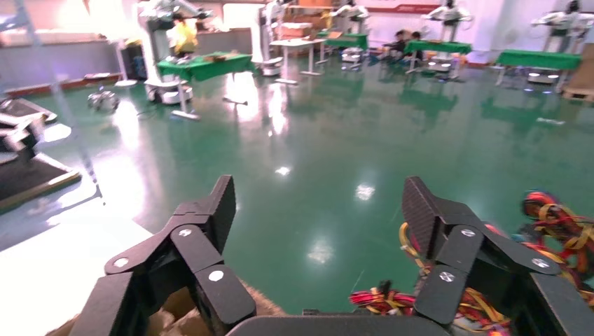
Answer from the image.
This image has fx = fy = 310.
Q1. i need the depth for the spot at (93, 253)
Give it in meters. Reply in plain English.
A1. Measured from the camera, the spot at (93, 253) is 0.826 metres away.

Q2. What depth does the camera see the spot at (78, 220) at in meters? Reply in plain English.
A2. From the viewpoint of this photo, the spot at (78, 220) is 0.933 metres away.

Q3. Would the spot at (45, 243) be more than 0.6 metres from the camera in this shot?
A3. yep

